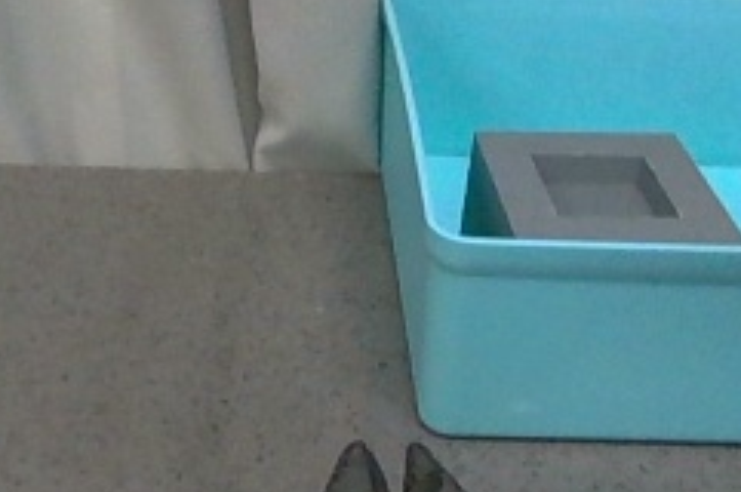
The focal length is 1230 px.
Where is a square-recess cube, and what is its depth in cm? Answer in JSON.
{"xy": [542, 186], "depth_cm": 49.1}
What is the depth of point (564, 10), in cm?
62.2
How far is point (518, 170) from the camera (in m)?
0.500
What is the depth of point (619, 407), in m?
0.473
